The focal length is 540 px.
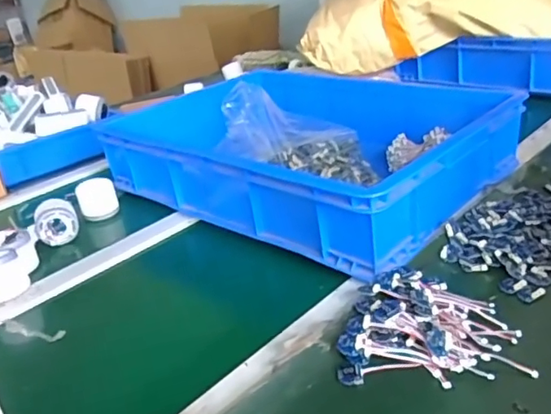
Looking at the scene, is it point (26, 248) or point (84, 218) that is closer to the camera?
point (26, 248)

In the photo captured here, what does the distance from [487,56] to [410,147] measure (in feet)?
1.547

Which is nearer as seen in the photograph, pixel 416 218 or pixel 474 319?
pixel 474 319

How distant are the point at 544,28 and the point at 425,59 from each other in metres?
0.274

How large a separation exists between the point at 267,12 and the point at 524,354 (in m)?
2.137

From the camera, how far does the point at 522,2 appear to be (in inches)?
44.52

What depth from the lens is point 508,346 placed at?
511 millimetres

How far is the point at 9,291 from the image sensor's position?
2.321 feet

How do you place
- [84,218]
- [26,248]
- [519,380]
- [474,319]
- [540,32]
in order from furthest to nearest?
[540,32] > [84,218] > [26,248] > [474,319] > [519,380]

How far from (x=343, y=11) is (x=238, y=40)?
3.749 ft

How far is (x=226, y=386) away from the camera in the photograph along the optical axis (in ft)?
1.659

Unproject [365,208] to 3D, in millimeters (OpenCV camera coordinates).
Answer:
(96, 1, 573)

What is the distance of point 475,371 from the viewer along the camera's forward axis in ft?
1.572

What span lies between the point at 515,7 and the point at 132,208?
0.901 metres

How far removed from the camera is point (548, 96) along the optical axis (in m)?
1.125

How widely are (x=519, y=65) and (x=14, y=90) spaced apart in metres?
1.090

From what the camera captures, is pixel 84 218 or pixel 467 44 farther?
pixel 467 44

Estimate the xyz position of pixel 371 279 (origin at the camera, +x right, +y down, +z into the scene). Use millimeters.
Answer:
(110, 82, 611)

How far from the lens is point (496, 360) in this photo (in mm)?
482

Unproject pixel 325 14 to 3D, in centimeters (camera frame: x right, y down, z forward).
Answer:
(11.6, -44.1, 122.9)

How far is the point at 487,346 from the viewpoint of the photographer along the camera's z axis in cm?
48.6

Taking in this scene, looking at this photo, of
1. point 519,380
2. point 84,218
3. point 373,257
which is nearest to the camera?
point 519,380

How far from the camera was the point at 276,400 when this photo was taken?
18.78 inches
